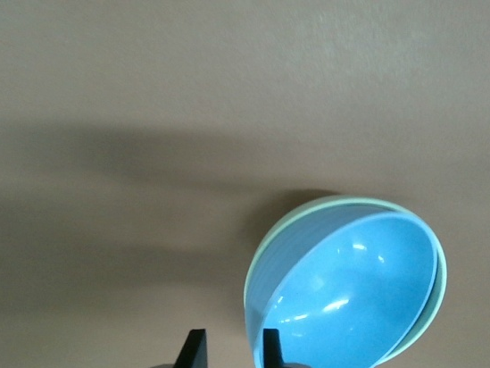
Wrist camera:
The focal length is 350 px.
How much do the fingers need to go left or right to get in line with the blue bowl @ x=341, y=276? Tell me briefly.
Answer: About 74 mm to the right.
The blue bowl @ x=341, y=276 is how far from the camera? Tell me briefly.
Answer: Close to 257 mm.
